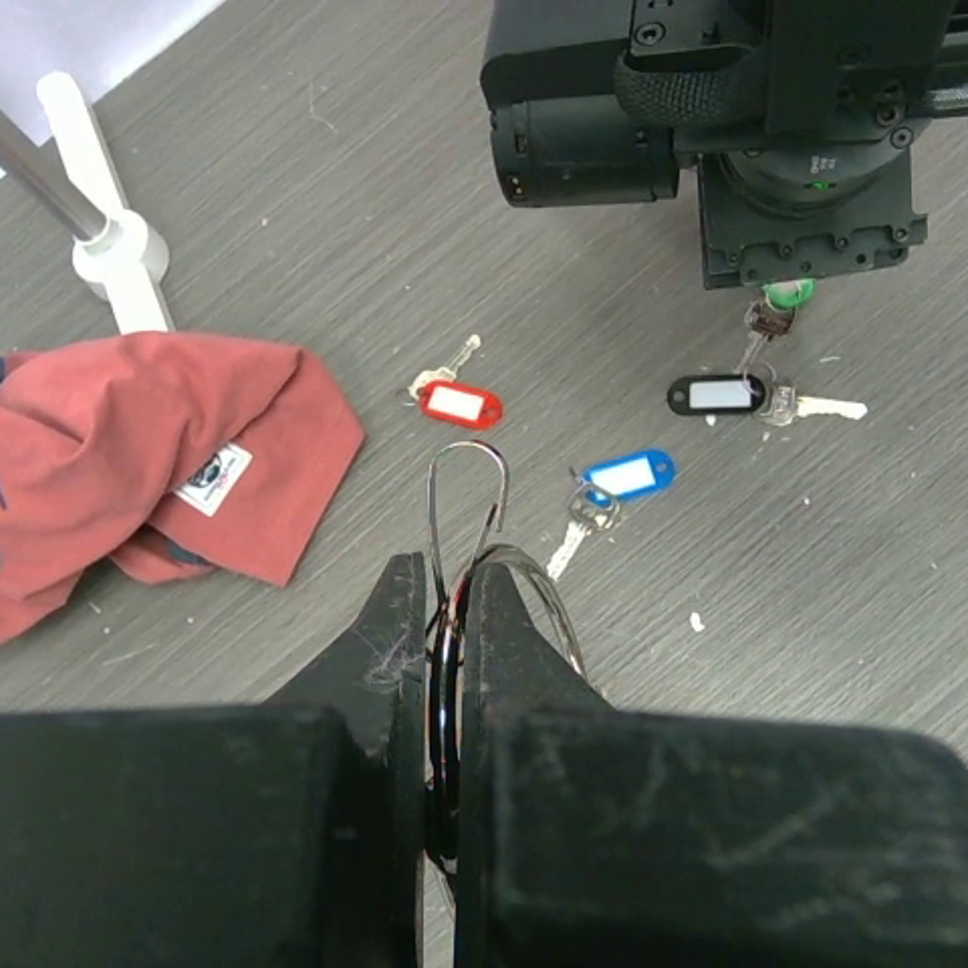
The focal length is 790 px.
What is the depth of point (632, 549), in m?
0.395
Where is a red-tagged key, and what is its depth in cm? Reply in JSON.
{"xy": [450, 402], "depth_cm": 44.4}
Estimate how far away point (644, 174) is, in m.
0.233
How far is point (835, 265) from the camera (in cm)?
30.9
